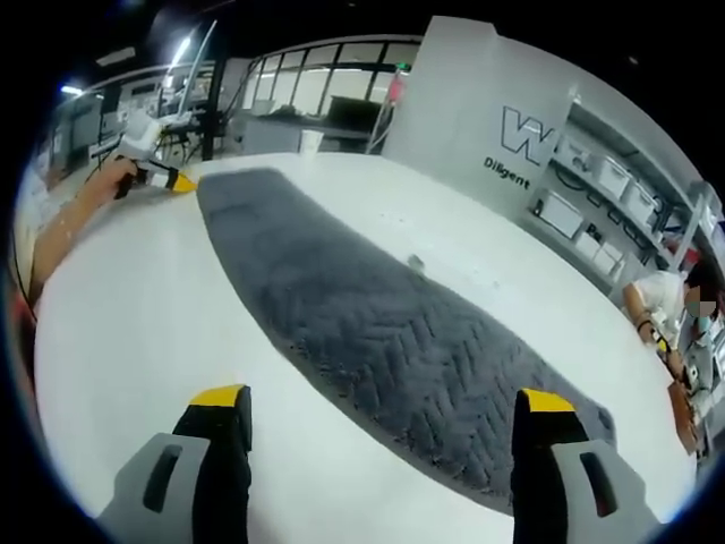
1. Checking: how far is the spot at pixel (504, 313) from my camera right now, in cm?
It's 29.6 cm away.
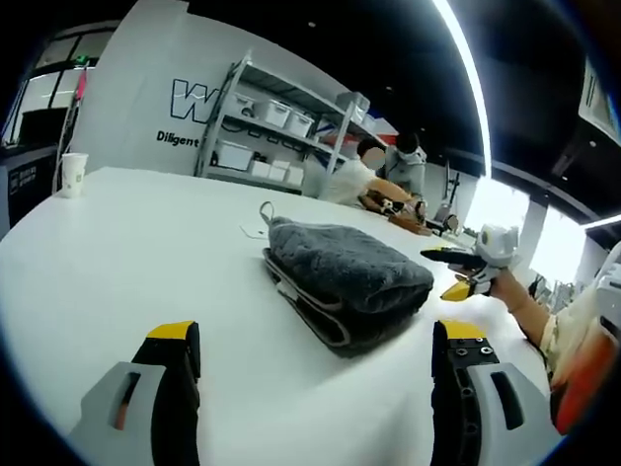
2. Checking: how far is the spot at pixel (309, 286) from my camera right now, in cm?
It's 19.5 cm away.
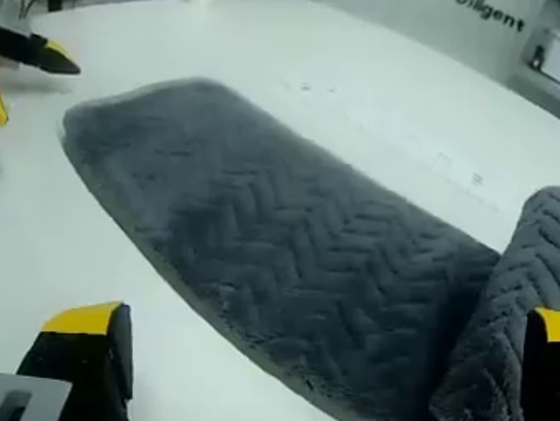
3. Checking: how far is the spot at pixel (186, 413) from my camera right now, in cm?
It's 13.7 cm away.
